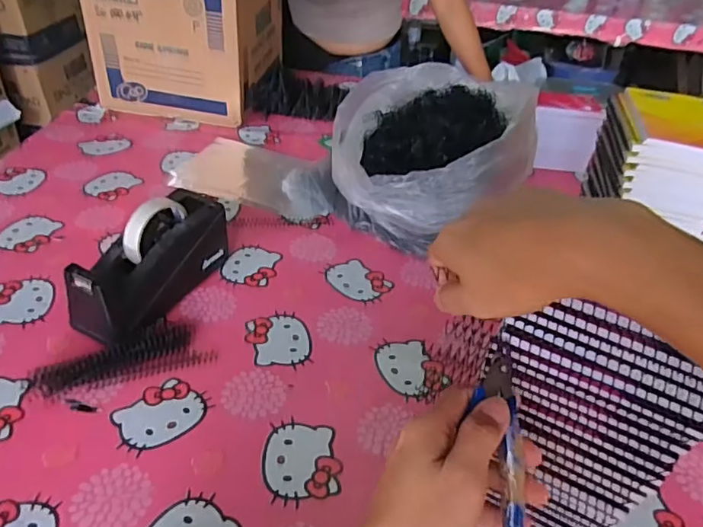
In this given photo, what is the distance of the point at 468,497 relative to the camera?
277mm

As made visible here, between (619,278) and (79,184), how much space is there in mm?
883

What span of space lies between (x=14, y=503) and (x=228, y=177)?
699mm

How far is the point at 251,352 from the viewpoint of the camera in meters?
0.632

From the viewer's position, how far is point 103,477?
504 mm

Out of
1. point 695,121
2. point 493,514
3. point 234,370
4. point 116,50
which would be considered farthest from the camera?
point 116,50

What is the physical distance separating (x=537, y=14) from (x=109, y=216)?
1892mm

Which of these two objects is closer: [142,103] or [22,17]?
[142,103]

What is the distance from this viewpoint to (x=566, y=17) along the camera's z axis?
2130 millimetres

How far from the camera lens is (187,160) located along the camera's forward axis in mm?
982

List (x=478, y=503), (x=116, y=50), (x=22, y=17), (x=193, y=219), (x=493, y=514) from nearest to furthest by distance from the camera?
(x=478, y=503) < (x=493, y=514) < (x=193, y=219) < (x=116, y=50) < (x=22, y=17)

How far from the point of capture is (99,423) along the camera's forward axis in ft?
1.794

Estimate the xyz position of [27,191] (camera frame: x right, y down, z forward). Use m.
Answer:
(-0.514, -0.114, 0.872)

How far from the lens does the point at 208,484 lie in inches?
19.91

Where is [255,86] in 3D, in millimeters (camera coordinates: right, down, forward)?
(-199, -367, 1138)

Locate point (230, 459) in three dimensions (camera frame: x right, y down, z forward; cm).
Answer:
(-11.7, 18.9, 52.8)

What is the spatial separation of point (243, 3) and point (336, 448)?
0.790 meters

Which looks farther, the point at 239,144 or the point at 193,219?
the point at 239,144

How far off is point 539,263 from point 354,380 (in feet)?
1.266

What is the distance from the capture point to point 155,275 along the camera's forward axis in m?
0.636

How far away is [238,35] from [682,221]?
2.575 ft

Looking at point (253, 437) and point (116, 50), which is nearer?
point (253, 437)

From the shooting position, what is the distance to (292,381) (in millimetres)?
604
